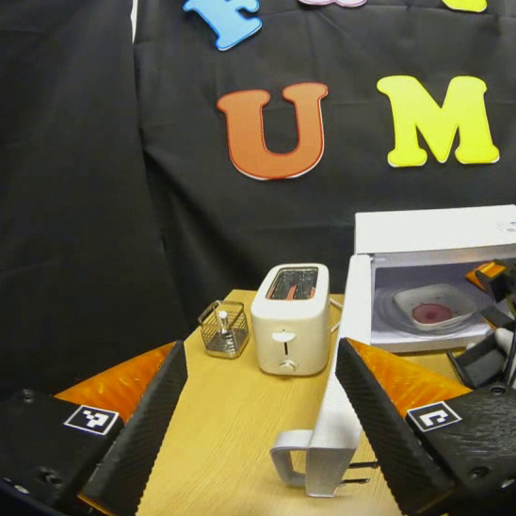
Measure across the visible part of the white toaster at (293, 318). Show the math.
Physical span ≈ 11.7 cm
Opposite edges: (250, 320), (327, 318)
Span in pixels = sqrt((327 - 250)^2 + (320 - 318)^2) = 77 px
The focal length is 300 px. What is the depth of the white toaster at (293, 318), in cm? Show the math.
Depth = focal length * physical span / span in pixels = 300 * 11.7 / 77 = 45.6 cm
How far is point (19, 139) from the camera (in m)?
0.535
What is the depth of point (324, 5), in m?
0.683
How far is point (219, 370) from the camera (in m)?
0.489
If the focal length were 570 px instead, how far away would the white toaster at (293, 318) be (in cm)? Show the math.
Depth = focal length * physical span / span in pixels = 570 * 11.7 / 77 = 86.6 cm
